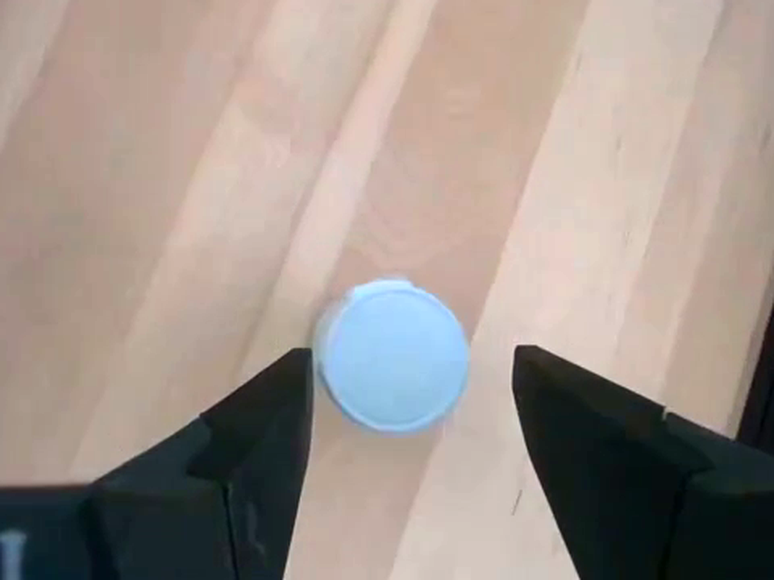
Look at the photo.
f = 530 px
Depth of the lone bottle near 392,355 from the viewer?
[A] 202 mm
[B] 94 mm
B
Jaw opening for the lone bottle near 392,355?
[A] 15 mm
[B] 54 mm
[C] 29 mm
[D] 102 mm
C
